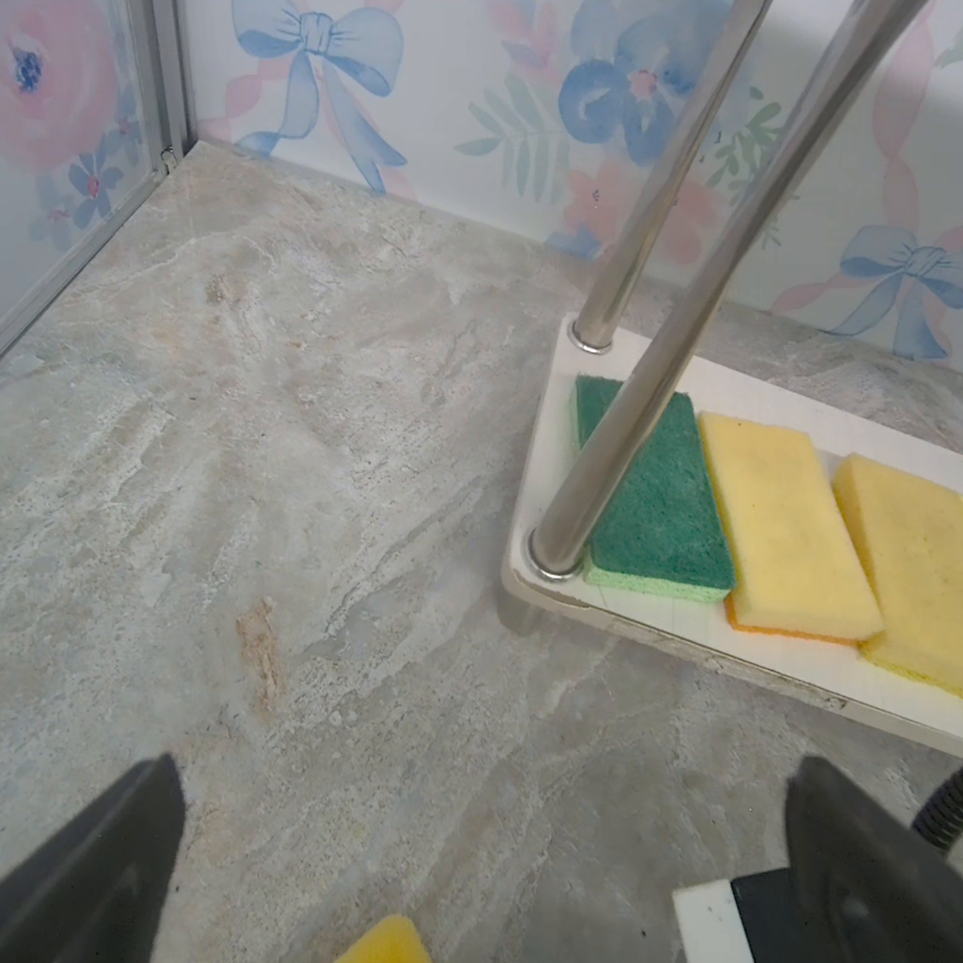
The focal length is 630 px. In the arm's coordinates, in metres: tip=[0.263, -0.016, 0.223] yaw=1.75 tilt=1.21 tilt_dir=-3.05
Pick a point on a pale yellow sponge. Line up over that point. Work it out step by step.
Pale yellow sponge: pixel (800, 577)
Where the gripper would land: (358, 940)
Offset right in the image ≈ 0.191 m
Offset up in the image ≈ 0.128 m
Image right, in the arm's axes = (cos(yaw), sin(yaw)) = (cos(1.75), sin(1.75)) = (-0.178, 0.984)
Image up, in the arm's axes = (-sin(yaw), cos(yaw)) = (-0.984, -0.178)
Move = offset right * image right + offset up * image up = 0.191 * (-0.178, 0.984) + 0.128 * (-0.984, -0.178) = (-0.160, 0.165) m
Goal = tip + move = (0.263, -0.016) + (-0.160, 0.165) = (0.103, 0.149) m
Length of the move = sqrt((-0.160)^2 + 0.165^2) = 0.230 m
Lined up already (within 0.02 m)? 0.230 >= 0.02, so no
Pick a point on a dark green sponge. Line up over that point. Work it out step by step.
Dark green sponge: pixel (656, 542)
Where the gripper would land: (358, 940)
Offset right in the image ≈ 0.118 m
Offset up in the image ≈ 0.136 m
Image right, in the arm's axes = (cos(yaw), sin(yaw)) = (cos(1.75), sin(1.75)) = (-0.178, 0.984)
Image up, in the arm's axes = (-sin(yaw), cos(yaw)) = (-0.984, -0.178)
Move = offset right * image right + offset up * image up = 0.118 * (-0.178, 0.984) + 0.136 * (-0.984, -0.178) = (-0.155, 0.092) m
Goal = tip + move = (0.263, -0.016) + (-0.155, 0.092) = (0.108, 0.076) m
Length of the move = sqrt((-0.155)^2 + 0.092^2) = 0.180 m
Lined up already (within 0.02 m)? 0.180 >= 0.02, so no
